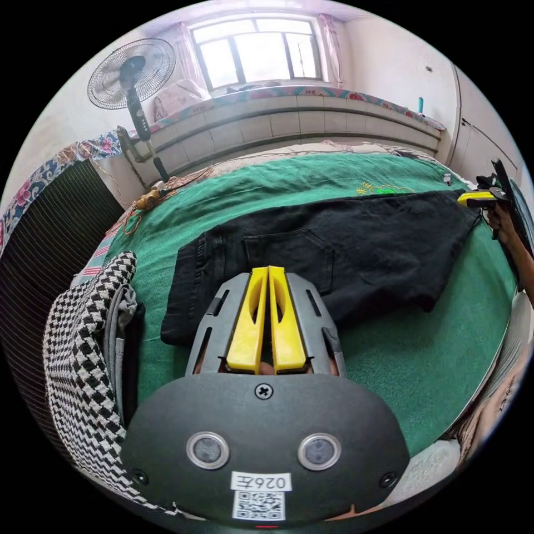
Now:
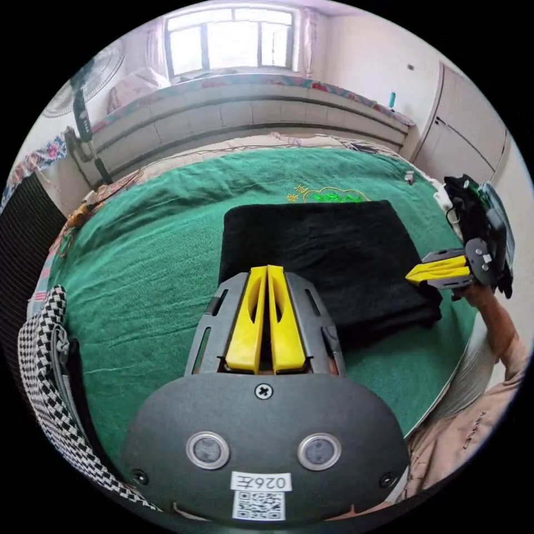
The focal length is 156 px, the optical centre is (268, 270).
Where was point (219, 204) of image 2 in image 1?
[301, 194]
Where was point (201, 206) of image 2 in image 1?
[285, 194]
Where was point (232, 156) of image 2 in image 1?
[300, 157]
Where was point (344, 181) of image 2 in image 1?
[397, 180]
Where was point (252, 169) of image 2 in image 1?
[324, 168]
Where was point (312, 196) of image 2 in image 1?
[376, 191]
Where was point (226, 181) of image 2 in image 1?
[304, 176]
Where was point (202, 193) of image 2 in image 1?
[284, 184]
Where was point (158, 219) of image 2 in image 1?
[245, 202]
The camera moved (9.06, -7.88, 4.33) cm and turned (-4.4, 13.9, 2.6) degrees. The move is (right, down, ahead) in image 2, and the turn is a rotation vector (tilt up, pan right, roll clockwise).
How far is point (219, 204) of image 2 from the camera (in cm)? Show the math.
Same point in image 1: (301, 194)
Lens distortion: too large to triangulate
Estimated depth ≈ 30.0 cm
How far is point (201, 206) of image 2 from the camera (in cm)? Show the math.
Same point in image 1: (285, 194)
Lens distortion: too large to triangulate
Estimated depth ≈ 29.9 cm
